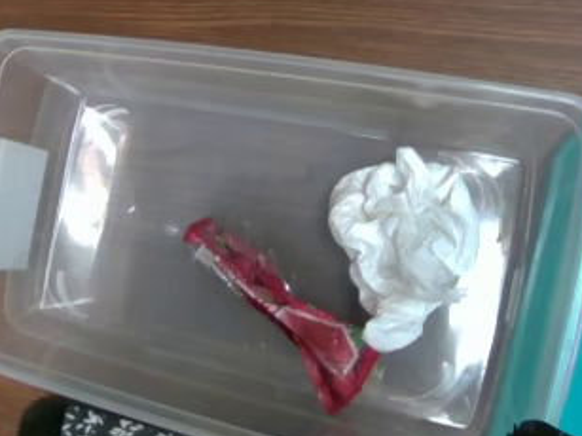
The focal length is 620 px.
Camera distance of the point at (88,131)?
~41.5 centimetres.
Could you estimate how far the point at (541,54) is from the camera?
~38.0 centimetres.
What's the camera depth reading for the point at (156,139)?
~41.3 centimetres.
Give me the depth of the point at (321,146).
~39.3 centimetres.
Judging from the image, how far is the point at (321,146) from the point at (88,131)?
~16.1 centimetres.
